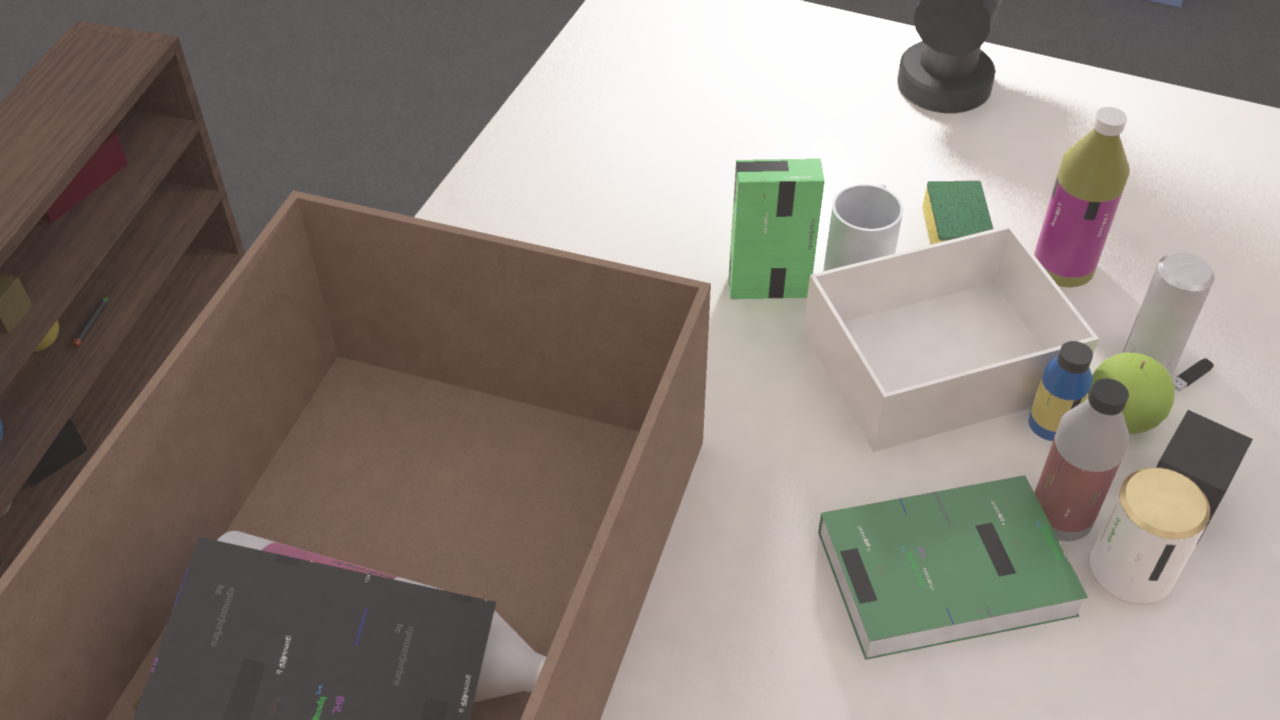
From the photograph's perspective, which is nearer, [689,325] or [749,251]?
[689,325]

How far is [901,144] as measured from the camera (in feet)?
5.28

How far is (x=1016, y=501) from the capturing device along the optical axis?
47.85 inches

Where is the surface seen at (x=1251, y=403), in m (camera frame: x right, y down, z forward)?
(0.615, 0.044, 1.334)

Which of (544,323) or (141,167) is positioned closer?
(544,323)

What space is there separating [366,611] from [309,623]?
1.73 inches

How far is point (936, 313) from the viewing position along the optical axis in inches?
55.72

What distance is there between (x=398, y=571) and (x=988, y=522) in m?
0.54

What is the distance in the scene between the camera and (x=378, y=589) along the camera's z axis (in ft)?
3.46

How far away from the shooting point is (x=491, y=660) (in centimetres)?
106.2

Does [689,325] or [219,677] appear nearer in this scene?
[219,677]

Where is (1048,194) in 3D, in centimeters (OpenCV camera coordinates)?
(47.6, -19.3, 154.7)

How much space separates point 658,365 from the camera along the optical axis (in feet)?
4.03

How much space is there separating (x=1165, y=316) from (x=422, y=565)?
749 millimetres

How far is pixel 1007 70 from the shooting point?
5.606 feet

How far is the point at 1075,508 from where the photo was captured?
1.19m

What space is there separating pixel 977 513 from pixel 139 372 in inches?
49.95
